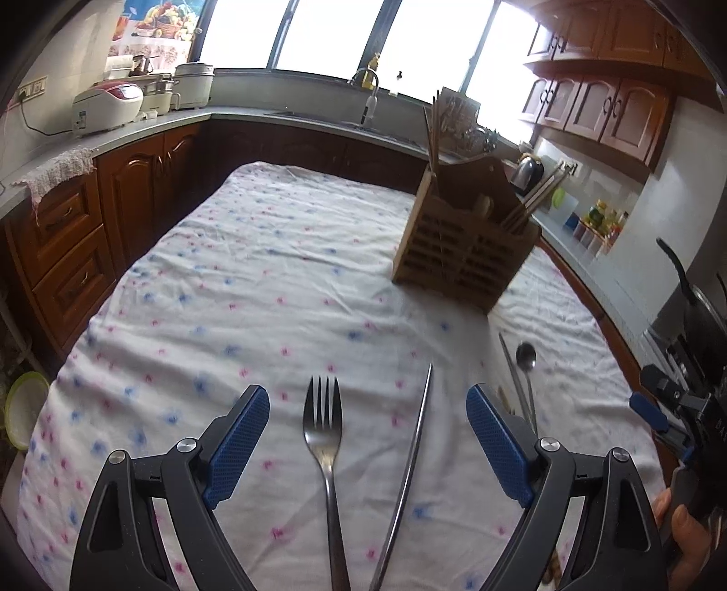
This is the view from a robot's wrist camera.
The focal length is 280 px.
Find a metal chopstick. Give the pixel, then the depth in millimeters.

(408,473), 174 millimeters

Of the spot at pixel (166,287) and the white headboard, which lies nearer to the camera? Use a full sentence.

I can't see the white headboard here.

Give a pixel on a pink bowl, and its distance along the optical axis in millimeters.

The camera can't see the pink bowl from here.

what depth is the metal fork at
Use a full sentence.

The metal fork sits 179 millimeters from the camera.

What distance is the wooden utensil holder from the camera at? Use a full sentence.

As far as I can tell, the wooden utensil holder is 302 millimeters from the camera.

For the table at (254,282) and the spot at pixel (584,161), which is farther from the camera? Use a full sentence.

Depth comparison of the table at (254,282) and the spot at pixel (584,161): the farther is the spot at pixel (584,161).

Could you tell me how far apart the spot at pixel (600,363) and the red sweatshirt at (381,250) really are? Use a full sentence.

I don't see any red sweatshirt in this image.

